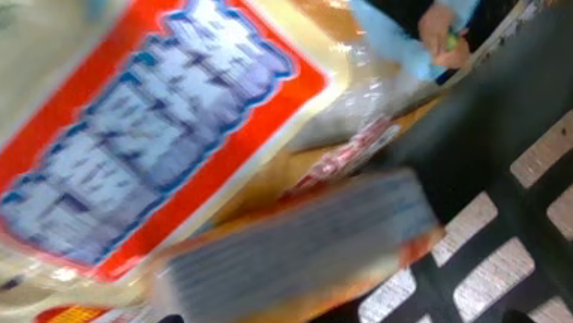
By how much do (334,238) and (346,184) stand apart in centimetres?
1.7

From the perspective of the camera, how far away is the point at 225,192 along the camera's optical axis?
0.127 meters

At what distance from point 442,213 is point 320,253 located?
0.182ft

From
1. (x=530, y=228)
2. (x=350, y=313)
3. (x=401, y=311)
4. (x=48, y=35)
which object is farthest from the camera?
(x=350, y=313)

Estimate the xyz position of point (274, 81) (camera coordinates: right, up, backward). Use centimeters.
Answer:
(-0.2, 1.8, -11.2)

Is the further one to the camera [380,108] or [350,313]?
[350,313]

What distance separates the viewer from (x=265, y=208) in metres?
0.132

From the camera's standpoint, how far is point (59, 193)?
0.395 feet

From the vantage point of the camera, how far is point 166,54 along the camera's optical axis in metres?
0.109

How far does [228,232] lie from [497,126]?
9.0 cm

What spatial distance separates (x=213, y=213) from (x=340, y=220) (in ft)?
0.109

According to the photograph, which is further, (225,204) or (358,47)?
(225,204)

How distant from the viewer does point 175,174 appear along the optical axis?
4.80 inches

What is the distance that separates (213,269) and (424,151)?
81mm

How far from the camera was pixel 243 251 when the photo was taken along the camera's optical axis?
12.3 cm

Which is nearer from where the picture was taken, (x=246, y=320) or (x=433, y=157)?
(x=246, y=320)

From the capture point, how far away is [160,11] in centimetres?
10.4

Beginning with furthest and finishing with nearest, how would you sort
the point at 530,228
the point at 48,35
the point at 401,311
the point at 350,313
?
1. the point at 350,313
2. the point at 401,311
3. the point at 530,228
4. the point at 48,35

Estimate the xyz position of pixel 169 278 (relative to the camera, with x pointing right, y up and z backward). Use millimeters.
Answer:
(-28, -28, -120)

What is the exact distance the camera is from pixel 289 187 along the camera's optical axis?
13.2 centimetres

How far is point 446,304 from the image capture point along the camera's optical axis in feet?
0.456

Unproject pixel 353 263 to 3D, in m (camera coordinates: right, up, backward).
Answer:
(0.018, -0.027, -0.125)
